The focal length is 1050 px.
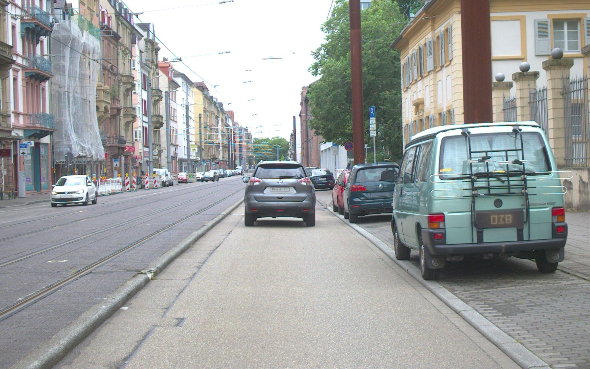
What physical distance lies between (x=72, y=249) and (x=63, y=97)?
59645 mm

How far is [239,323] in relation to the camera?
1044 centimetres

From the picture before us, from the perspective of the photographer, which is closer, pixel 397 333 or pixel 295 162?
pixel 397 333

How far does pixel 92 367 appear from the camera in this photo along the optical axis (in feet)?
26.5

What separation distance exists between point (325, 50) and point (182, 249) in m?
48.9

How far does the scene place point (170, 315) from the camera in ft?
35.9

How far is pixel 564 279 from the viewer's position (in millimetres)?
13384

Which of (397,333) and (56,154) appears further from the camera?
(56,154)

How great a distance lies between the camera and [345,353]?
8.71 meters

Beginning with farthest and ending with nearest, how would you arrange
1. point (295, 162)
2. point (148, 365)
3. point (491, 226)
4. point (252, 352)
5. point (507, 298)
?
point (295, 162), point (491, 226), point (507, 298), point (252, 352), point (148, 365)

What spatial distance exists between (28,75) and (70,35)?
9879 millimetres

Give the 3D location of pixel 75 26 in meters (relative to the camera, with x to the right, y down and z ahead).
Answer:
(-15.83, -11.16, 76.57)

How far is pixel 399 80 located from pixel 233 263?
46.1 m

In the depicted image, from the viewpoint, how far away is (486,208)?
1299cm

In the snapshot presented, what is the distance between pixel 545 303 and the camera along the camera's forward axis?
37.3 ft

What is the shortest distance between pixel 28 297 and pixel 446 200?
512 cm

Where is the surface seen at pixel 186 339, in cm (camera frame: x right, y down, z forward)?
(-95, 141, 941)

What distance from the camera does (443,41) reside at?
44.3m

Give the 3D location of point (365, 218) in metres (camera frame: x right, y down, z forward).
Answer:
(1.97, 1.02, 28.48)

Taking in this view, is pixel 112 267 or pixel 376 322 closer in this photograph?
pixel 376 322

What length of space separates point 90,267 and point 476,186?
5.70 m

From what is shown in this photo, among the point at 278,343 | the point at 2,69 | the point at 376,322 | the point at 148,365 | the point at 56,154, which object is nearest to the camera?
the point at 148,365

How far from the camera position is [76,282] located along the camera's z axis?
13452mm
